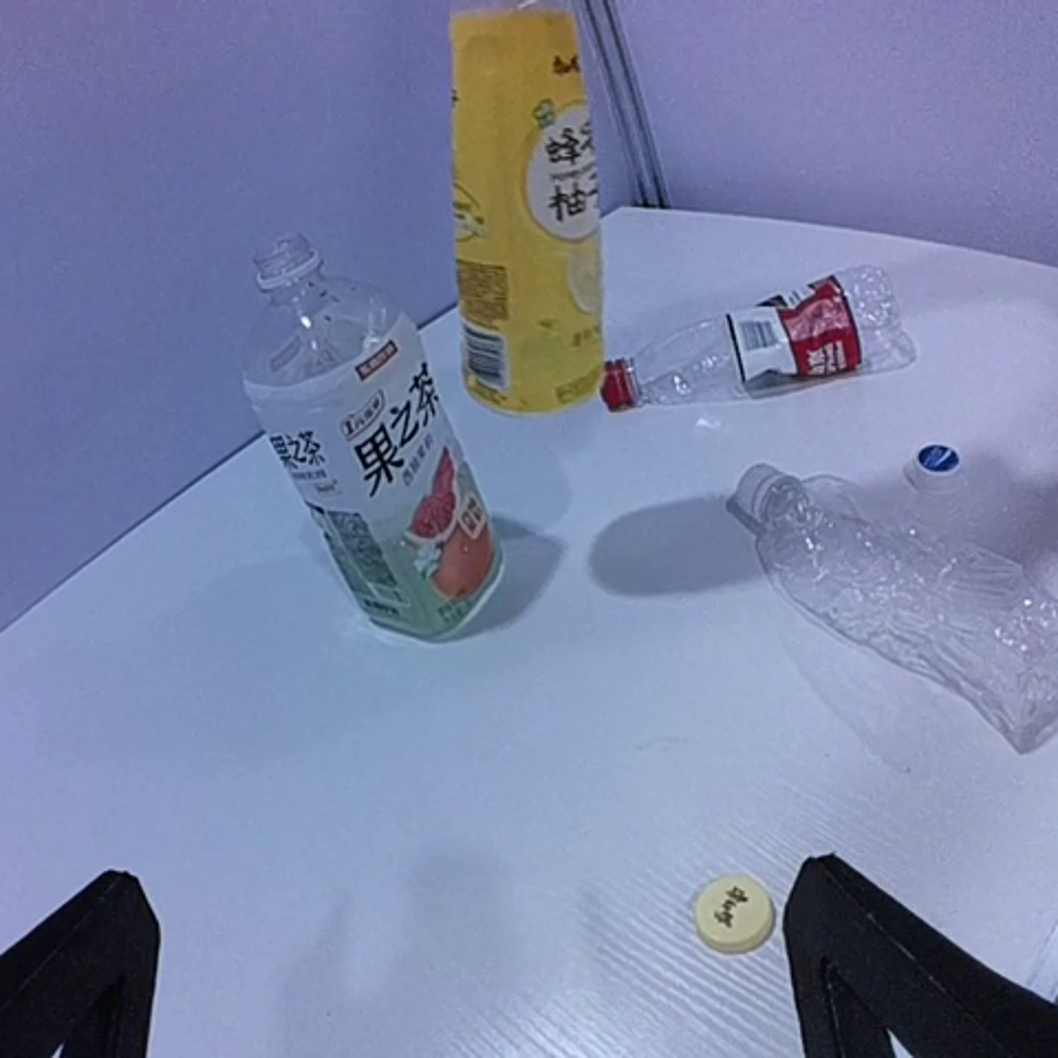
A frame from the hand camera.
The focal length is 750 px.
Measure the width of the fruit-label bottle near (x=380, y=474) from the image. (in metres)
That'd be about 0.086 metres.
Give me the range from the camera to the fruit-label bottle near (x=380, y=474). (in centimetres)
36.0 centimetres from the camera.
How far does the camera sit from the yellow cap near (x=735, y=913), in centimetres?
Somewhere near 24.4 centimetres.
